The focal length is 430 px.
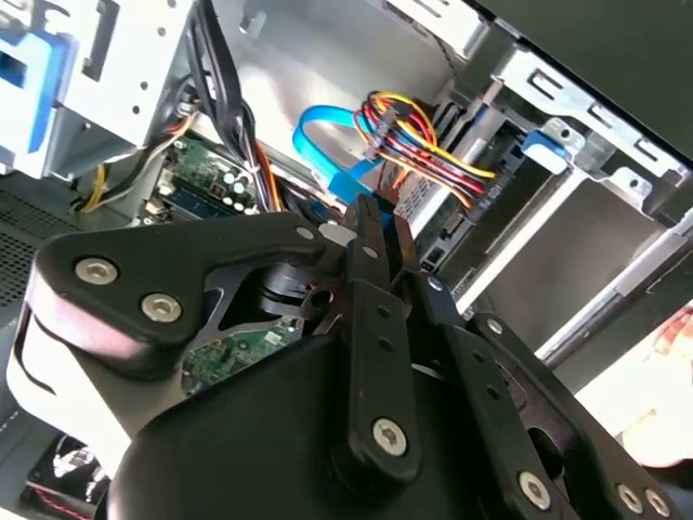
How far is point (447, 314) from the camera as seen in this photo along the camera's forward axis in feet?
0.385

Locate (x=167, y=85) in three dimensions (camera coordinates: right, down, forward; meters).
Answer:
(-0.067, -0.064, 0.160)

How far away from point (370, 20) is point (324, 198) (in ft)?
0.405

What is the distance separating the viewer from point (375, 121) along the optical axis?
17.7cm

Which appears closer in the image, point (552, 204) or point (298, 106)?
point (552, 204)

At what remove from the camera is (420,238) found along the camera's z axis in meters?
0.197

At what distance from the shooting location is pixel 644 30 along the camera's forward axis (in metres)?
0.128

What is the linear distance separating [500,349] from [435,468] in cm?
4.9

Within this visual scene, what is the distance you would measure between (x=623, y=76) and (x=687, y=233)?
7.0 centimetres

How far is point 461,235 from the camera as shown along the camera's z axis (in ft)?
0.613

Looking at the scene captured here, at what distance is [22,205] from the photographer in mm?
307

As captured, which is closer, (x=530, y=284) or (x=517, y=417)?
(x=517, y=417)

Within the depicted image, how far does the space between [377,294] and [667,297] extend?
13.9 cm

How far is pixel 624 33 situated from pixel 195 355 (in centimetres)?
39.8

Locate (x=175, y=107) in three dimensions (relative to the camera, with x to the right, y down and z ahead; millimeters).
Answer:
(-108, -95, 272)

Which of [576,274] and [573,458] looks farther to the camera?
[576,274]

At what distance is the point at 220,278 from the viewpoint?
0.301 ft

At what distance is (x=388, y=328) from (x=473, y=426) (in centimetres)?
2.5

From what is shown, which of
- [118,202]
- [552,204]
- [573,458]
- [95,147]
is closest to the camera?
[573,458]

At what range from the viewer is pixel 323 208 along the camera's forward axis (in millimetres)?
287

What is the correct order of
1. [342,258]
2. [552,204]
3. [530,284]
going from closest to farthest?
[342,258] < [552,204] < [530,284]

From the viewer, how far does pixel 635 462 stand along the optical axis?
0.302ft

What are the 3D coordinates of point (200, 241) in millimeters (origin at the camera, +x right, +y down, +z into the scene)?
(-31, -3, 92)
